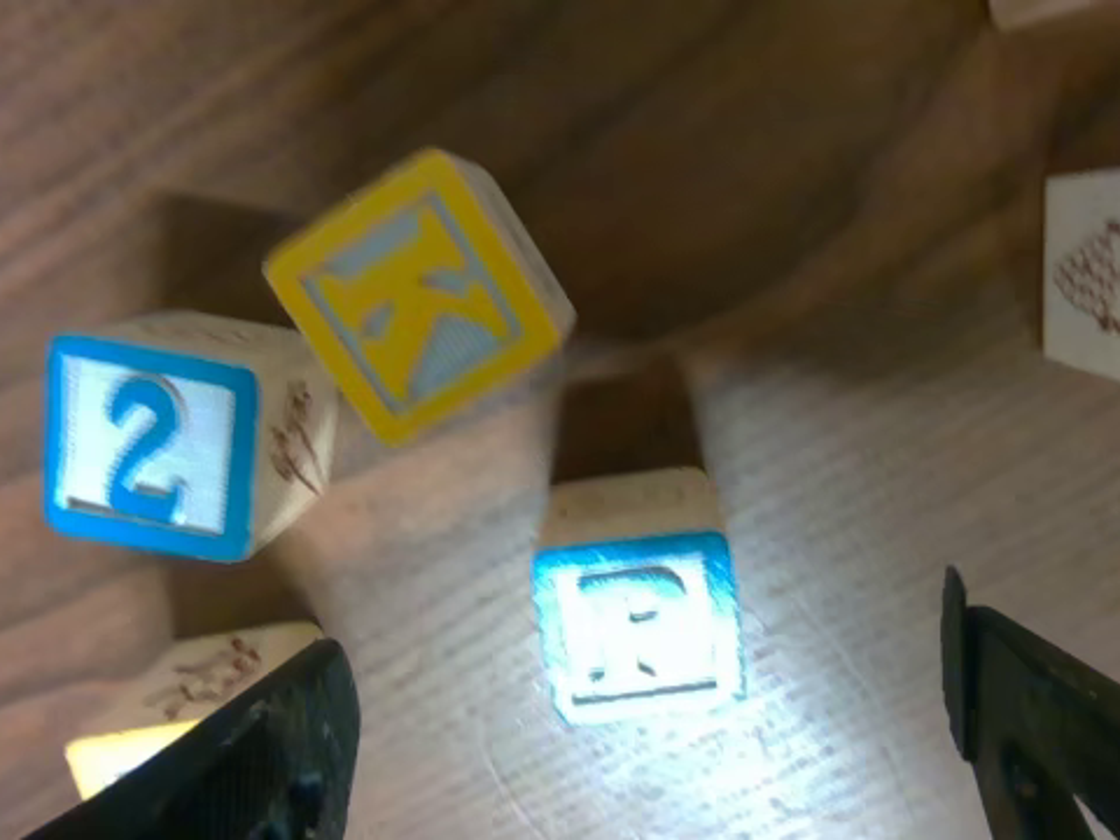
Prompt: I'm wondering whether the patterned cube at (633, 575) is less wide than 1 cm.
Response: No.

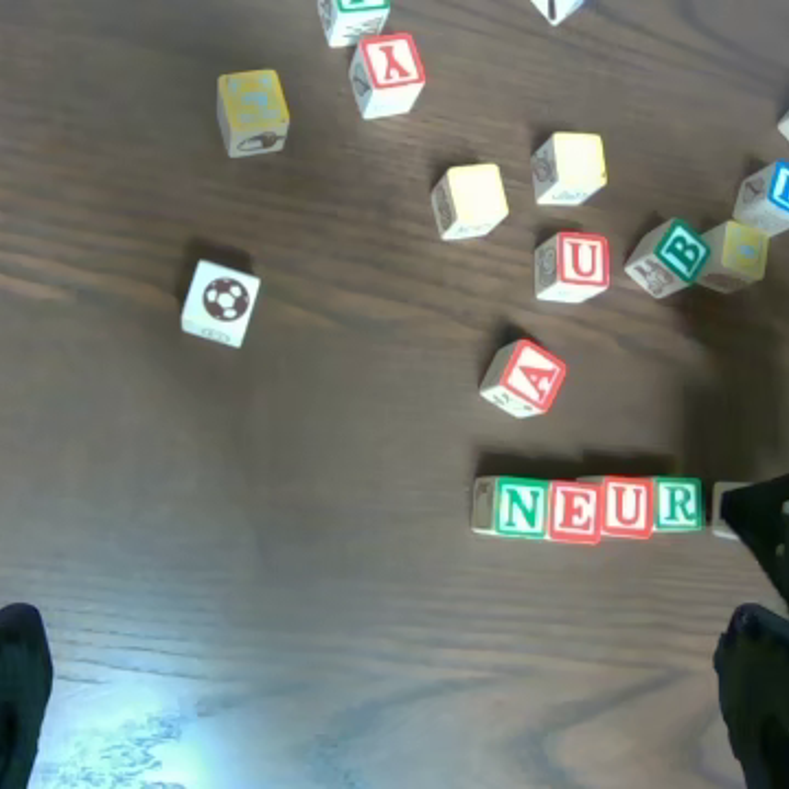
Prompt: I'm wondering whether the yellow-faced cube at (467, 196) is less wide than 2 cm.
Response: No.

